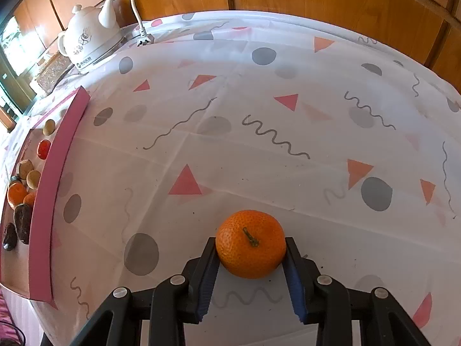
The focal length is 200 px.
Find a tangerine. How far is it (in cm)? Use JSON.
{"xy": [250, 240], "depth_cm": 9.4}
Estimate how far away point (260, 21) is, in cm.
24.1
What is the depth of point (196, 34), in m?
0.21
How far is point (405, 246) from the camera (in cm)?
11.6
